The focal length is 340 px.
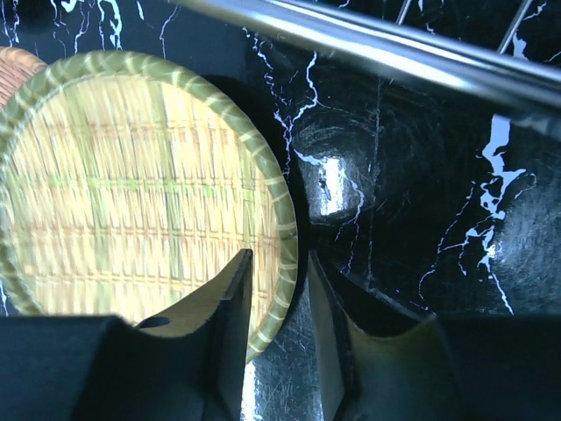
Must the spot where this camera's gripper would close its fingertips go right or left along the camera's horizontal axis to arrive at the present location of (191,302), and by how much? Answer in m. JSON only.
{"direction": "left", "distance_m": 0.023}

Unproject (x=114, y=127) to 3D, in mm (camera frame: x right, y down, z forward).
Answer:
(-83, -42, 167)

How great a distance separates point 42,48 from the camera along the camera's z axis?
0.755ft

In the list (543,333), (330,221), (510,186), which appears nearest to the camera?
(543,333)

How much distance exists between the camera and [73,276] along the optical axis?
192 millimetres

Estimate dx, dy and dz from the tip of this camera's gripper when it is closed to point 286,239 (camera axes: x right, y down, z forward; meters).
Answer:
(0.003, -0.008, 0.001)

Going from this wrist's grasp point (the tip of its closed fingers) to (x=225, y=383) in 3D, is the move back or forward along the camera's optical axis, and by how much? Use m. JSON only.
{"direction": "back", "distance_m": 0.067}

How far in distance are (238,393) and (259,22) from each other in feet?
0.490

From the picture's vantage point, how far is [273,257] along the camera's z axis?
0.158 meters

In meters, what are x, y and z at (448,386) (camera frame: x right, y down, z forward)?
(0.016, 0.016, 0.032)

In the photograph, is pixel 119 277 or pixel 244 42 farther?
pixel 119 277

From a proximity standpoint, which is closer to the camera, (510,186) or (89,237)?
(510,186)

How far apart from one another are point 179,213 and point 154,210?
0.014 m

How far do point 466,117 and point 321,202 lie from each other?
6.6cm

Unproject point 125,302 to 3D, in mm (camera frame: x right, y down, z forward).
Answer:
(-87, 49, 189)

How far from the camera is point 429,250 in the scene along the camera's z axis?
13.7 centimetres

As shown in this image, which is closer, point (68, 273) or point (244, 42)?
point (244, 42)

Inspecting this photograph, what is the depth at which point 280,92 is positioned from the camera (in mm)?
155

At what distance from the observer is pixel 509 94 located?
0.378 ft

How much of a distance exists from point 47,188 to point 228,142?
10.8cm

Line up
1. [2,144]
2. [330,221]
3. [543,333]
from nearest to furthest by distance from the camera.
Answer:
[543,333] < [330,221] < [2,144]

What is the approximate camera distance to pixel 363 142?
0.464ft

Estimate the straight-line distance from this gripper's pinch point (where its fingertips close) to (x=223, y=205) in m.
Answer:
0.039

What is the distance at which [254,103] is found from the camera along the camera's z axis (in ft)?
0.531

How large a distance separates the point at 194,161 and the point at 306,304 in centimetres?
8.8

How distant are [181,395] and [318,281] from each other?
0.062 m

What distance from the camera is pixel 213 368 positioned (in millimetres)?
69
